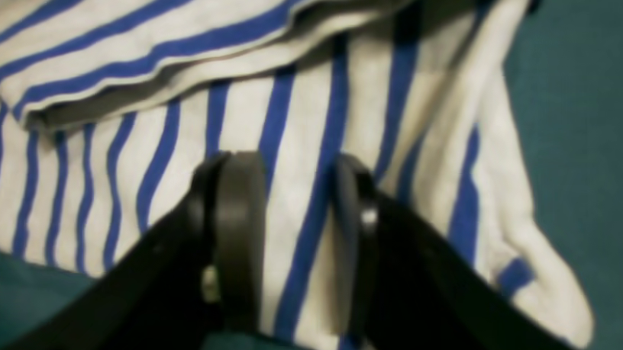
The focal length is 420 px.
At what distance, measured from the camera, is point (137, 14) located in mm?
128

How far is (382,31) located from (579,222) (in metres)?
0.062

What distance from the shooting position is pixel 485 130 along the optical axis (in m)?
0.096

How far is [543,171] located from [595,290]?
0.028m

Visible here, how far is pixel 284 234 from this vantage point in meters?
0.114

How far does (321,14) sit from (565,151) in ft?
0.208

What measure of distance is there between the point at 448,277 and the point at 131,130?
108mm

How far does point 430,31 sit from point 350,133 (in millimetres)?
30

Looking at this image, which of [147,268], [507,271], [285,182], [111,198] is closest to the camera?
[147,268]

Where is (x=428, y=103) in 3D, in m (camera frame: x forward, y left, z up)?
(0.102, -0.028, 0.017)

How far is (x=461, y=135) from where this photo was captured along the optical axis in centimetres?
9.4

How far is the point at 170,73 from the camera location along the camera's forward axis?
125mm

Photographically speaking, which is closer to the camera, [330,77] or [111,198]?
[330,77]

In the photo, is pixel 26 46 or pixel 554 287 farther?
pixel 26 46

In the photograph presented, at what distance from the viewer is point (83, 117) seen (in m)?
0.141

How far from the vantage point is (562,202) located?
9.2 cm

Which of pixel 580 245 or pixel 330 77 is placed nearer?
pixel 580 245

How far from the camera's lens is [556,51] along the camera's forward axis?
0.299 ft

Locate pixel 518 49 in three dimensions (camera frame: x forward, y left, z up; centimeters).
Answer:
(9.4, -4.4, 2.7)

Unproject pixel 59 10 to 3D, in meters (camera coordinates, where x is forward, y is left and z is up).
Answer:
(0.139, 0.084, 0.055)

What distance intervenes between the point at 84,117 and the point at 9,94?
27 millimetres

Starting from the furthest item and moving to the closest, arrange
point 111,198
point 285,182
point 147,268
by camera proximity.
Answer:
point 111,198 → point 285,182 → point 147,268

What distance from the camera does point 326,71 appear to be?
0.367 ft
